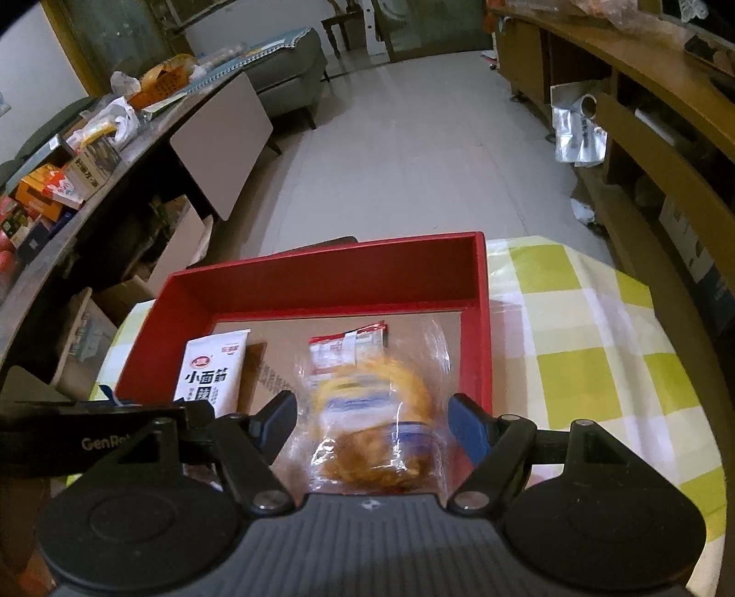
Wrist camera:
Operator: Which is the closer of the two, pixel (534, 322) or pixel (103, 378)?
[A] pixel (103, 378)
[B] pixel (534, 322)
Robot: B
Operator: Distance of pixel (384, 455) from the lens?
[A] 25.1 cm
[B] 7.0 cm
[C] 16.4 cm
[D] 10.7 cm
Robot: C
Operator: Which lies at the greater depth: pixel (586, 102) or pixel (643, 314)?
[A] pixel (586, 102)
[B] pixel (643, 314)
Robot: A
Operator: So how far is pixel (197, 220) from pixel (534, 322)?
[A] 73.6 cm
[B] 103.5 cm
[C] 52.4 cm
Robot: A
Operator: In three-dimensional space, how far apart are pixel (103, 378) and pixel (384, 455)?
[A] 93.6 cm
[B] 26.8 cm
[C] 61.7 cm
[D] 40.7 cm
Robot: D
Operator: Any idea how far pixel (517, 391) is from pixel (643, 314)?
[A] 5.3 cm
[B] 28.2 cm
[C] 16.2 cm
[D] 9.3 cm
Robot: C
